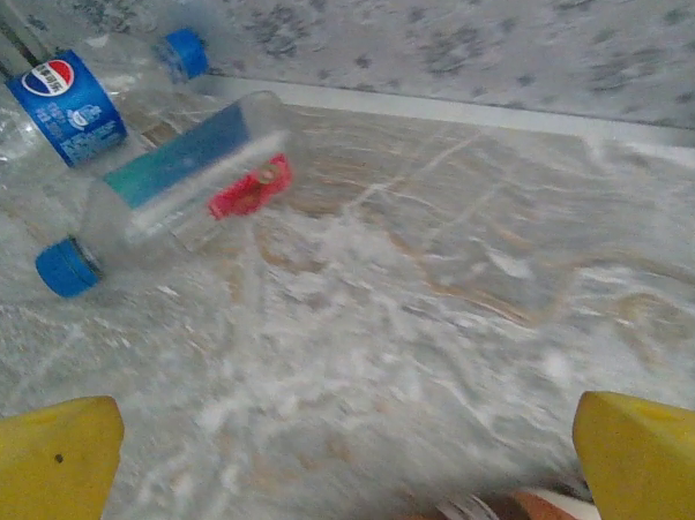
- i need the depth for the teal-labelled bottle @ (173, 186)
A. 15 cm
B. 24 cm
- B
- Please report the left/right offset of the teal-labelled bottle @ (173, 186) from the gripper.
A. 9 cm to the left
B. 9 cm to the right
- A
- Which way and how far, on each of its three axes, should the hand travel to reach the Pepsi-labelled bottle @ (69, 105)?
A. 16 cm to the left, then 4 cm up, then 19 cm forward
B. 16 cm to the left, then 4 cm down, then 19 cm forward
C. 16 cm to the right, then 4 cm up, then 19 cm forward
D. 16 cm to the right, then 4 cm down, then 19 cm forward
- A
